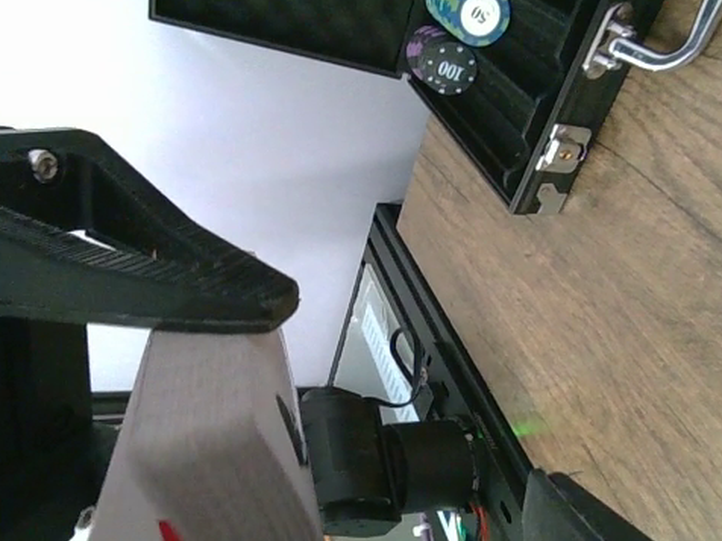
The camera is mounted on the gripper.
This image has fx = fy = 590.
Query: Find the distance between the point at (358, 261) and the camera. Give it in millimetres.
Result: 692 millimetres
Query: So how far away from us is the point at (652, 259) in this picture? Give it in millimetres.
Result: 285 millimetres
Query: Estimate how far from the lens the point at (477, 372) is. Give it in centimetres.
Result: 44.0 centimetres
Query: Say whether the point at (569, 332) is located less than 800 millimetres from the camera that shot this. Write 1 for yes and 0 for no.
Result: 1
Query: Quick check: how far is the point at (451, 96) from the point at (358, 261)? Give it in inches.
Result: 11.1 inches
